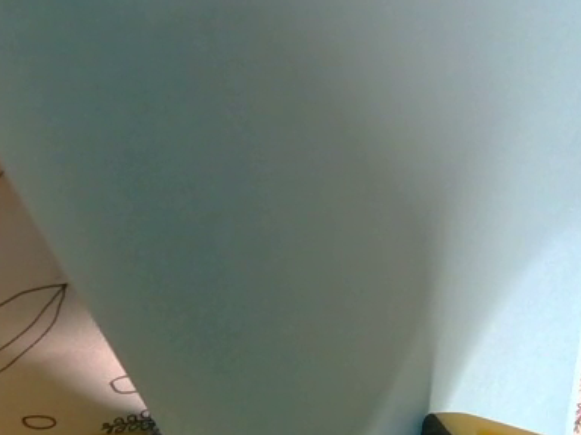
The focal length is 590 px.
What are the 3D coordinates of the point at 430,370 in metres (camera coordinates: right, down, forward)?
(0.024, 0.026, 0.100)

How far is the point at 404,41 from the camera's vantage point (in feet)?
0.232

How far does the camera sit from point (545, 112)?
9.0cm

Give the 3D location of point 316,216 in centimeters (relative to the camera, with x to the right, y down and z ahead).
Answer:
(0.3, 0.0, 7.5)

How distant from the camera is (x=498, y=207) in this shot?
93 millimetres

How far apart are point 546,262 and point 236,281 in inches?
2.56

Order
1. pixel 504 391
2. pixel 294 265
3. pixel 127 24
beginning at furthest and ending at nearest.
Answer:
1. pixel 504 391
2. pixel 294 265
3. pixel 127 24

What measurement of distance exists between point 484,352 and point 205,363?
57 millimetres

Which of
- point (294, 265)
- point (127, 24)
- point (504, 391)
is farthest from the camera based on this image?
point (504, 391)

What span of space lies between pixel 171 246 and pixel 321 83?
0.084 ft

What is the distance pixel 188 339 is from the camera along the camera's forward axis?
0.076m

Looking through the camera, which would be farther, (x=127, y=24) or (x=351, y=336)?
(x=351, y=336)

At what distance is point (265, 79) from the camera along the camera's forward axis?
0.064 meters

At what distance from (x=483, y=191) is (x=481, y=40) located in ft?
0.076

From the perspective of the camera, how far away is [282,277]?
77 millimetres

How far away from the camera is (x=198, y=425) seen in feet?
0.281

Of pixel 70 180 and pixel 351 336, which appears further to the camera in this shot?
pixel 351 336

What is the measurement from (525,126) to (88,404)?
0.245 feet

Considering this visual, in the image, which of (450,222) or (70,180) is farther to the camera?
(450,222)

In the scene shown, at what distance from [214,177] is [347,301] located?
0.029m

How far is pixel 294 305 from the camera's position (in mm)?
80

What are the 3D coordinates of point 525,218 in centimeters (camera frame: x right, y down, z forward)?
(3.9, 0.0, 9.9)

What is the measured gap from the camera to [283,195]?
0.072 meters
